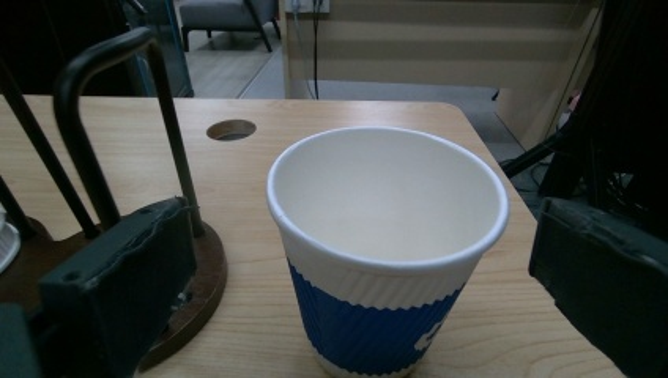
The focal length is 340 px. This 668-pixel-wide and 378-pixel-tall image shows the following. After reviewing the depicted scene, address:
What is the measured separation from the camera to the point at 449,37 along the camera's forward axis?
135.6 centimetres

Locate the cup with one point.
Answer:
(386, 252)

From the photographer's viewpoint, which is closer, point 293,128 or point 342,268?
point 342,268

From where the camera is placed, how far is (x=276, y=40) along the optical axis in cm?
337.7

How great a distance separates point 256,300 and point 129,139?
0.243m

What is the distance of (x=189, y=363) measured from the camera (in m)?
0.156

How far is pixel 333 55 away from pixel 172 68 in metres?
0.879

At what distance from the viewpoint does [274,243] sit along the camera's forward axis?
8.65 inches

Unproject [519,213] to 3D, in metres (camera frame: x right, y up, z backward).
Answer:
(0.135, -0.018, -0.247)

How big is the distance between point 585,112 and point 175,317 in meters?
1.324

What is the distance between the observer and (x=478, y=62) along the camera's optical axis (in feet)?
4.632

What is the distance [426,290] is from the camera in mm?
96

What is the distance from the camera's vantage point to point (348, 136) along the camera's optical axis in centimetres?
14.7

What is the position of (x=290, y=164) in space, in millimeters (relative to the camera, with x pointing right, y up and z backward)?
(-16, 9, -129)

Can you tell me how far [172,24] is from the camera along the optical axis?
1723mm

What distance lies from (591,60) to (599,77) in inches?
15.24

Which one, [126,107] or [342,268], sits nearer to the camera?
[342,268]

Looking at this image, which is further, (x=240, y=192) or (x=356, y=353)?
(x=240, y=192)
